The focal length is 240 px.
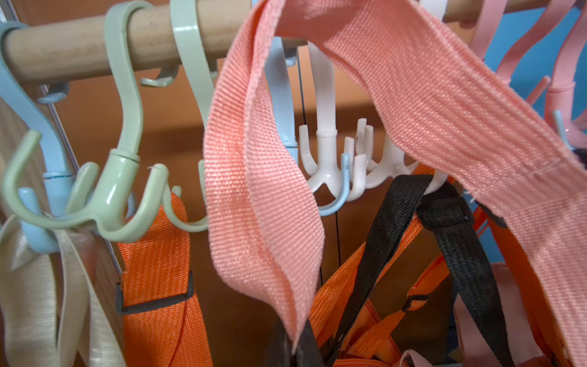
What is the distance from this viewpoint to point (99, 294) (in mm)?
142

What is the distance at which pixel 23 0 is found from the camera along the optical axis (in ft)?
1.03

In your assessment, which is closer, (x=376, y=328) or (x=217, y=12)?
(x=217, y=12)

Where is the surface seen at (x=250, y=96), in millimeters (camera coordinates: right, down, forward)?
(-14, -27, 81)

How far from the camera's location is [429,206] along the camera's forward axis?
162 mm

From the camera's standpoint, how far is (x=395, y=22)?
9.5cm

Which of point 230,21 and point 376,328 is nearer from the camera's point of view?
point 230,21

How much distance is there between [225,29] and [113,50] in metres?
0.06

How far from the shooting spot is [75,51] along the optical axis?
0.447ft

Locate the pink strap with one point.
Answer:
(254, 166)

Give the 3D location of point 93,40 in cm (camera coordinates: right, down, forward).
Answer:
(-10.8, -7.2, 13.4)

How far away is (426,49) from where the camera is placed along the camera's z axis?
0.09 metres

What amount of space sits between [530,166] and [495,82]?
3.9 centimetres

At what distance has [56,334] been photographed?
0.13 metres

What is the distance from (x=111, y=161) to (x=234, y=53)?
9.7 cm

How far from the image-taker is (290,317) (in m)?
0.08

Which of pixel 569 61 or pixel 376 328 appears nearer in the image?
pixel 569 61

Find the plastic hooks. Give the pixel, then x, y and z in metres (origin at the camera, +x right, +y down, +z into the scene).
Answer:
(118, 188), at (-0.093, 0.003, 0.129)

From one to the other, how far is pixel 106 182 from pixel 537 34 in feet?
0.81
